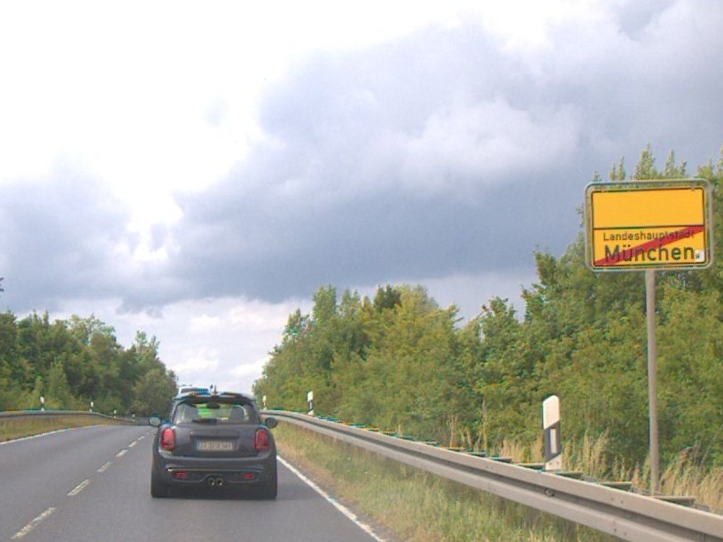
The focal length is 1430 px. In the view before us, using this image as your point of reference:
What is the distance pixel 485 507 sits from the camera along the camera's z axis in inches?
564

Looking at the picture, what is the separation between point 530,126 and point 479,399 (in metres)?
18.0

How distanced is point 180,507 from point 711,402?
22.0ft

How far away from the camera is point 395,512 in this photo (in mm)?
15842

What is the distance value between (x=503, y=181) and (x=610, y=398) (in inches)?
223

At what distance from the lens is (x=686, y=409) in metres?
16.6

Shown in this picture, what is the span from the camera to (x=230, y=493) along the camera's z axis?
20.3 meters

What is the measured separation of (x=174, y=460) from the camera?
18.5 metres

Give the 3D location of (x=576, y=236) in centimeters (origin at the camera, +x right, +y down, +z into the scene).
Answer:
(170, -25, 1164)

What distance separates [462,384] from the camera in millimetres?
28117

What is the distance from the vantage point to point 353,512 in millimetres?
17243

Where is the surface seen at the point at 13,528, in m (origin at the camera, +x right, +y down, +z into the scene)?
(-3.59, 2.53, 14.42)

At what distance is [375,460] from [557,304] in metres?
12.1

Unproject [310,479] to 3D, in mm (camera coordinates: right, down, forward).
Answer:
(-831, 3257, 23360)

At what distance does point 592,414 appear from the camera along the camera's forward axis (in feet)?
59.2

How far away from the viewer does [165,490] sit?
730 inches
